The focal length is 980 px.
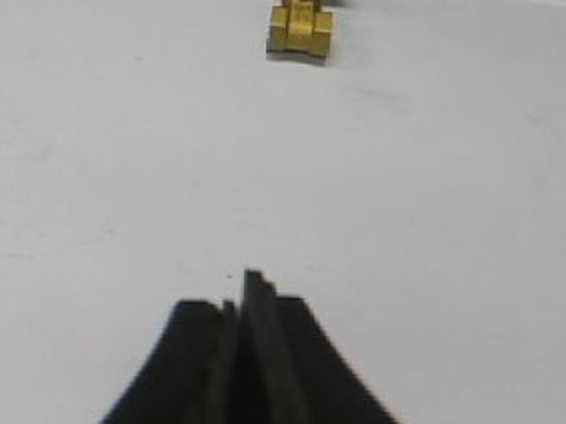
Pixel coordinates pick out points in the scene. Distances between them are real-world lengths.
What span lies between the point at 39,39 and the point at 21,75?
0.103 ft

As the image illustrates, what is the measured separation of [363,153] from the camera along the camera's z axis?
19.14 inches

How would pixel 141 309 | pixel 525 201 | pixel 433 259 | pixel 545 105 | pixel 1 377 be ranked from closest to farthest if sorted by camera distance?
pixel 1 377 → pixel 141 309 → pixel 433 259 → pixel 525 201 → pixel 545 105

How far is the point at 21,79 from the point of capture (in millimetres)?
493

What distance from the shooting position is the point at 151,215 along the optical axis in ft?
1.445

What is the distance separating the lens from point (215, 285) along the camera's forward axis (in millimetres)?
418

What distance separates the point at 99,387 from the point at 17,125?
0.154m

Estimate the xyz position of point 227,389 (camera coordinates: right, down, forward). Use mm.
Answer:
(-6, 19, 105)

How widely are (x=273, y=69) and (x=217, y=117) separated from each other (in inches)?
2.01

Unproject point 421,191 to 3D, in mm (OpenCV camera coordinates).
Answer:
(66, -10, 472)

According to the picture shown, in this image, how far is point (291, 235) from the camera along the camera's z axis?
442mm

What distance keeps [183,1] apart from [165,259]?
0.193 m

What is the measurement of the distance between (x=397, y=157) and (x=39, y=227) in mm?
177

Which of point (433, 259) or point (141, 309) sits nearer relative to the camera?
point (141, 309)

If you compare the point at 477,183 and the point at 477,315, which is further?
the point at 477,183

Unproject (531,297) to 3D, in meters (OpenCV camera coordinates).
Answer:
(0.107, 0.036, 0.434)

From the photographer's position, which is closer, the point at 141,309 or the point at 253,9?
the point at 141,309

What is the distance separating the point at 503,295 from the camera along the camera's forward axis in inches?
17.06

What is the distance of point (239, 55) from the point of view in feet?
1.731

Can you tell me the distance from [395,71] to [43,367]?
0.840ft

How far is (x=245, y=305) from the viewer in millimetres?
138

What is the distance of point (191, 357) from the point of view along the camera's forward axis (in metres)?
0.109

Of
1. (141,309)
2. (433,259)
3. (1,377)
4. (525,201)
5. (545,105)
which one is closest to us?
(1,377)
